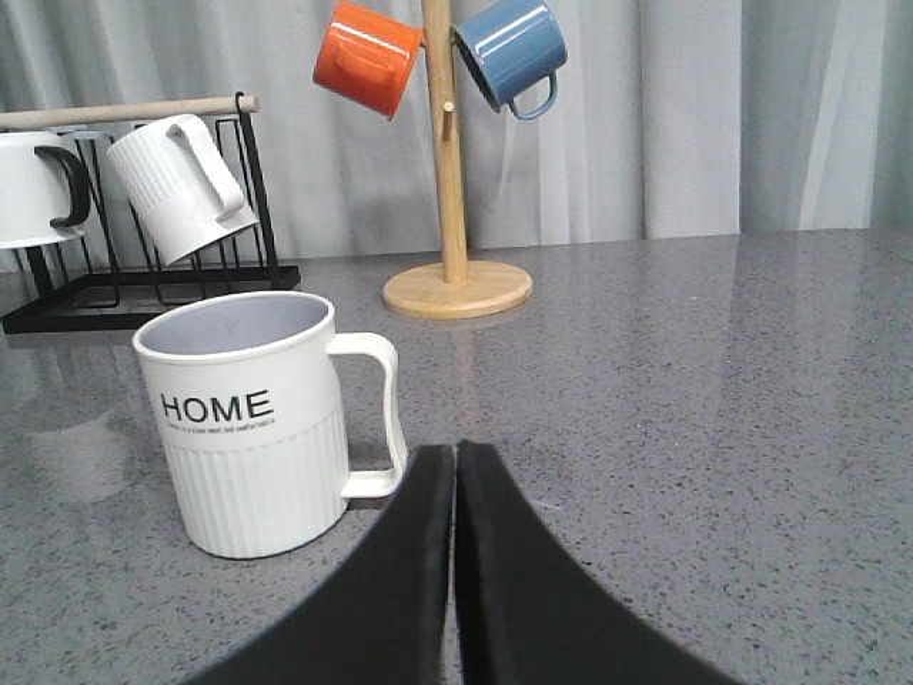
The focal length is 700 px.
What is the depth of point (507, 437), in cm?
38.5
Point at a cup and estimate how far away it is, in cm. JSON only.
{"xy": [256, 423], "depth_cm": 28.1}
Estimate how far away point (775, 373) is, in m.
0.438
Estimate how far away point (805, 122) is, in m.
0.684
